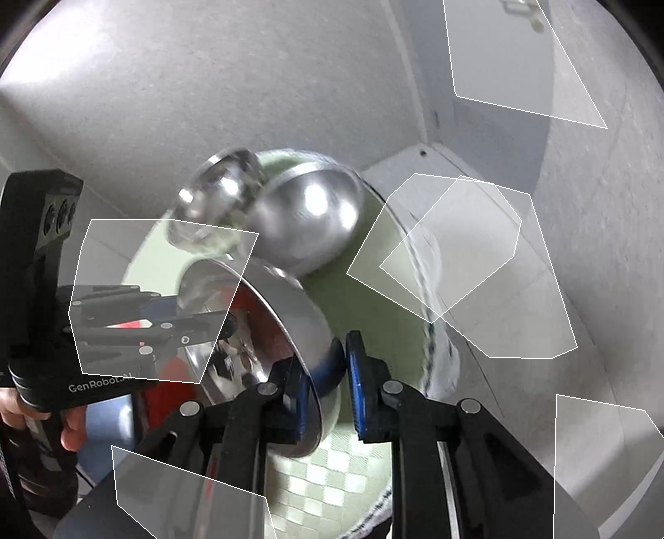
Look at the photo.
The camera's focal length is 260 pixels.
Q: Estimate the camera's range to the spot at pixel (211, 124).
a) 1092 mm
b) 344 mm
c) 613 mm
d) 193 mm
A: a
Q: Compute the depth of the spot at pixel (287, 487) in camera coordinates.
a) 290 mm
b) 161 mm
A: b
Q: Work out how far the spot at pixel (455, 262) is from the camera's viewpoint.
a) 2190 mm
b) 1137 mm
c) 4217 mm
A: b
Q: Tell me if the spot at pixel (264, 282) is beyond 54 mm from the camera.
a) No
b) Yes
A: b
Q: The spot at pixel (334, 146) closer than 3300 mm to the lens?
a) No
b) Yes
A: b
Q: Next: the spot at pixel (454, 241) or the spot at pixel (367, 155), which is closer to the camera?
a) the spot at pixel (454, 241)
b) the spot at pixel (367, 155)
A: a
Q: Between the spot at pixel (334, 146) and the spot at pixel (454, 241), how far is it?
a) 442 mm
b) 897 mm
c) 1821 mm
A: b
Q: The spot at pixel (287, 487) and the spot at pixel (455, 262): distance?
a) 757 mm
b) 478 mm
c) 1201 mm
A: c
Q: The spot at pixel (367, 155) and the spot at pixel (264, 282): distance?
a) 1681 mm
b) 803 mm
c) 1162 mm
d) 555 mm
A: a
